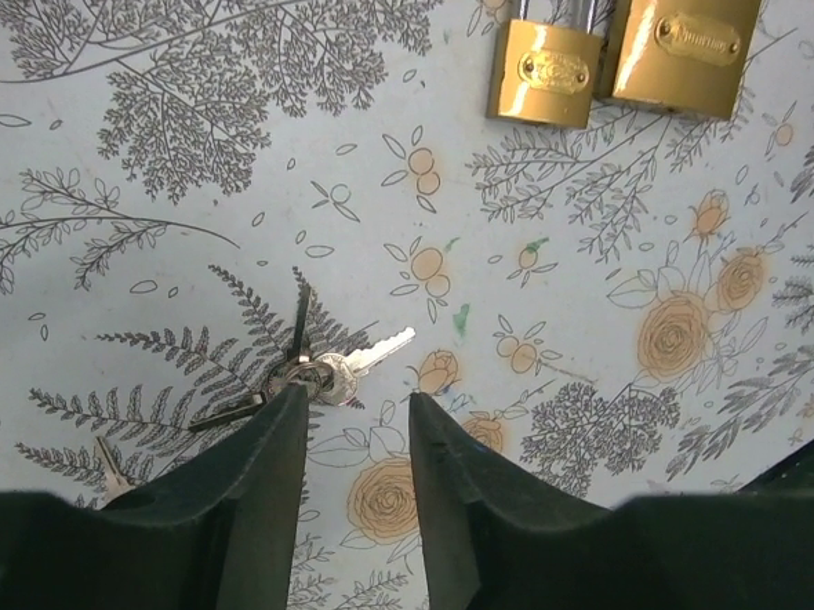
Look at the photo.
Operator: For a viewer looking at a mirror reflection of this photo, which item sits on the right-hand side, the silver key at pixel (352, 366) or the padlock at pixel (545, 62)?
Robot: the silver key
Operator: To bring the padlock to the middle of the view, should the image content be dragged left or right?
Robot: left
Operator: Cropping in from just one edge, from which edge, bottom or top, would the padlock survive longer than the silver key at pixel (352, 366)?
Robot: bottom
